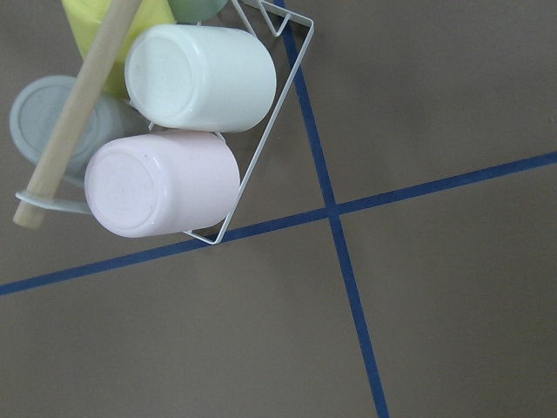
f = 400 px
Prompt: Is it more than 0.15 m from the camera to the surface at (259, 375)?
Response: yes

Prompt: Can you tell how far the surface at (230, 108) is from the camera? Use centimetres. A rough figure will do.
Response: approx. 26 cm

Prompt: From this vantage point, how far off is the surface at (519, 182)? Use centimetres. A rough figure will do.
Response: approx. 36 cm

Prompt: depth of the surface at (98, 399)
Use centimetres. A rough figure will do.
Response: approx. 39 cm

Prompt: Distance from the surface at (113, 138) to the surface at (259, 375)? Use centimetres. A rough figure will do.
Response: approx. 25 cm

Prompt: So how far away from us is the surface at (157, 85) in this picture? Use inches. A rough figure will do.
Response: approx. 9 in

